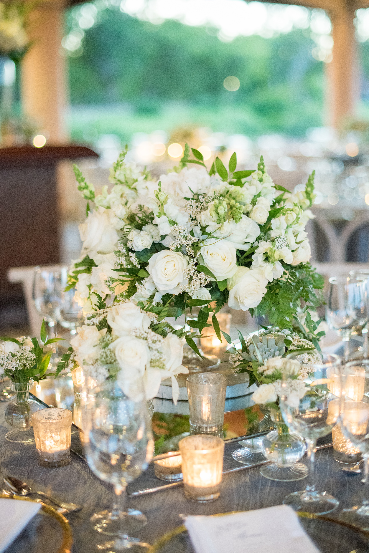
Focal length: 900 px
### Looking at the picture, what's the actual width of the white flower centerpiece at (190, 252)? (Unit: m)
I'd estimate 0.325 metres.

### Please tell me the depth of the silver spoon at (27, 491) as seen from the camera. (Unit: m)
Close to 1.035 metres.

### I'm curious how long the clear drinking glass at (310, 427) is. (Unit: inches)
6.6 inches or so.

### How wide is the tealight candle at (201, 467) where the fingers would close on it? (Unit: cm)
Roughly 4.6 centimetres.

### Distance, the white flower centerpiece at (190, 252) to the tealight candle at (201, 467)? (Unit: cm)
~28.3 centimetres

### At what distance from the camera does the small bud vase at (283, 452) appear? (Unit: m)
1.092 metres or so.

